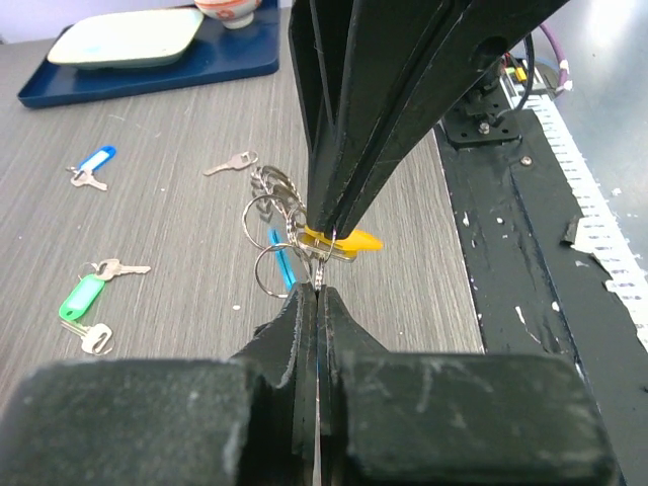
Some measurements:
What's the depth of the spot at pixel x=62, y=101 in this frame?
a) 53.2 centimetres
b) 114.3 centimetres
a
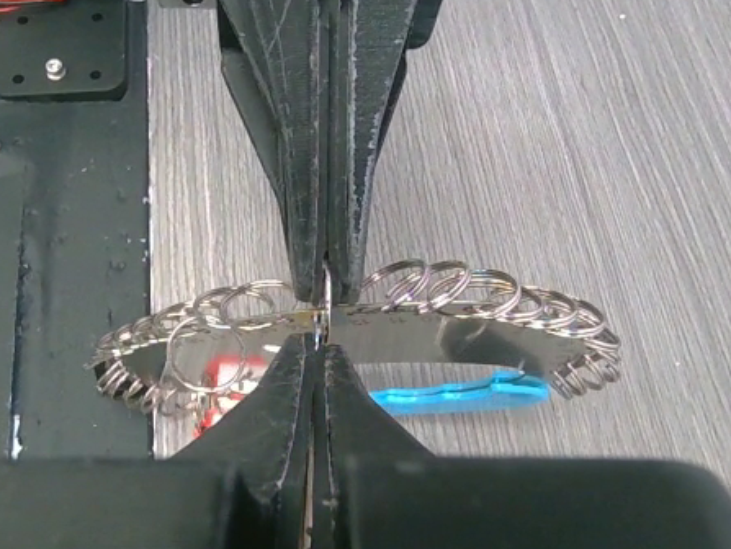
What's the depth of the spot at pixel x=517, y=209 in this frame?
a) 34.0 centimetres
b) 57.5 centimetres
a
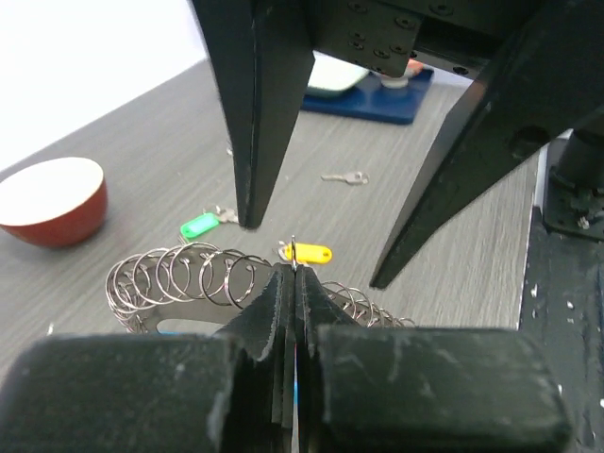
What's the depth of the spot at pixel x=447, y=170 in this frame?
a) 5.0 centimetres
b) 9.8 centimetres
b
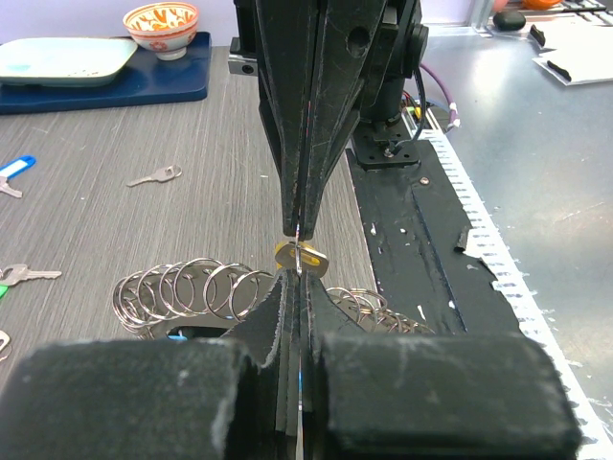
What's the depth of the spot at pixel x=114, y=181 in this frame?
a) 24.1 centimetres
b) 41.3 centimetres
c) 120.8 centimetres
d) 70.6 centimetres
b
